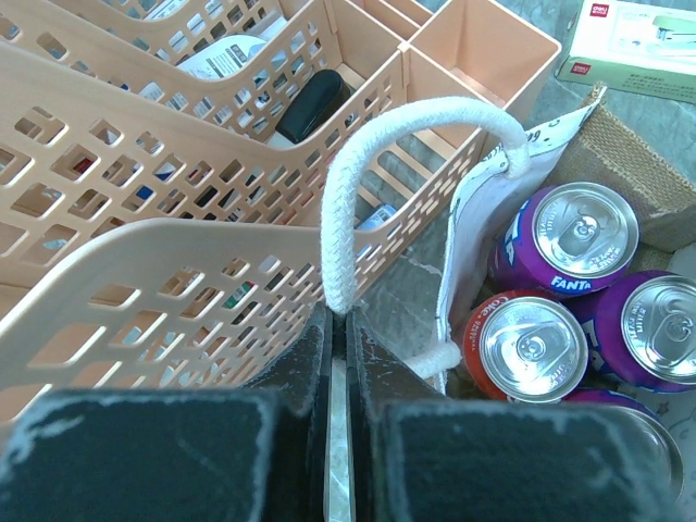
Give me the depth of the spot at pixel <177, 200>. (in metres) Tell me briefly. The estimated depth of the spot at pixel <177, 200> from the camera is 0.236m.
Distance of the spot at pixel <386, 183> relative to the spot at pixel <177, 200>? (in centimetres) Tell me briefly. The distance of the spot at pixel <177, 200> from the spot at pixel <386, 183> is about 18.5cm.
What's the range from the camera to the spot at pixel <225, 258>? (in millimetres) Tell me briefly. From where the picture was taken, the spot at pixel <225, 258> is about 138mm away.
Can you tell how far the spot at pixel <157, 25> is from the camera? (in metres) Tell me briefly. The spot at pixel <157, 25> lies at roughly 0.324m from the camera.
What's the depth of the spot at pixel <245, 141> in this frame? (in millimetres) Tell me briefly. The distance between the lens and the spot at pixel <245, 141> is 237mm.
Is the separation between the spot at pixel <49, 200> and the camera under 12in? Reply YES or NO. YES
